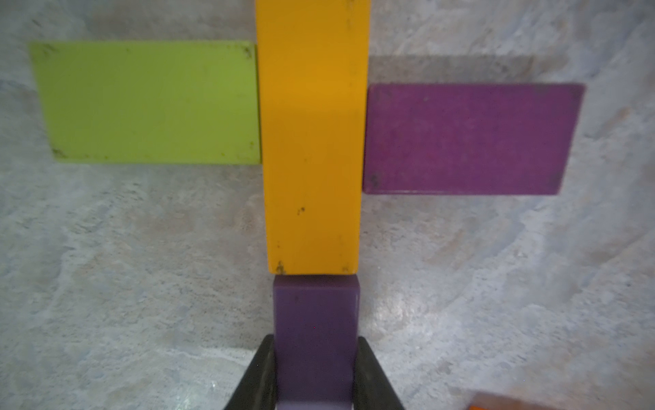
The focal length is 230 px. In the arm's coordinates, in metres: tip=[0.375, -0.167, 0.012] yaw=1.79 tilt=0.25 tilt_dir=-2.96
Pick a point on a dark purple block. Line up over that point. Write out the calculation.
Dark purple block: pixel (315, 312)
Going straight down, the gripper lands at: (318, 345)
Offset right in the picture ≈ -0.002 m
Offset up in the picture ≈ 0.025 m
Picture right, in the arm's axes = (cos(yaw), sin(yaw)) = (cos(1.79), sin(1.79)) = (-0.217, 0.976)
Picture up, in the arm's axes = (-sin(yaw), cos(yaw)) = (-0.976, -0.217)
Move = offset right * picture right + offset up * picture up = -0.002 * (-0.217, 0.976) + 0.025 * (-0.976, -0.217) = (-0.024, -0.007) m
Goal = tip + move = (0.375, -0.167) + (-0.024, -0.007) = (0.351, -0.174) m
Distance to move = sqrt((-0.024)^2 + (-0.007)^2) = 0.025 m
Lined up to begin with (within 0.02 m)? 0.025 >= 0.02, so no
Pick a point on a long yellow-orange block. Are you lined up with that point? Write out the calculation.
Long yellow-orange block: pixel (311, 142)
Going straight down, the gripper lands at: (318, 345)
Offset right in the picture ≈ -0.002 m
Offset up in the picture ≈ 0.075 m
Picture right, in the arm's axes = (cos(yaw), sin(yaw)) = (cos(1.79), sin(1.79)) = (-0.217, 0.976)
Picture up, in the arm's axes = (-sin(yaw), cos(yaw)) = (-0.976, -0.217)
Move = offset right * picture right + offset up * picture up = -0.002 * (-0.217, 0.976) + 0.075 * (-0.976, -0.217) = (-0.073, -0.018) m
Goal = tip + move = (0.375, -0.167) + (-0.073, -0.018) = (0.302, -0.185) m
Distance to move = sqrt((-0.073)^2 + (-0.018)^2) = 0.075 m
Lined up (within 0.02 m)? 0.075 >= 0.02, so no
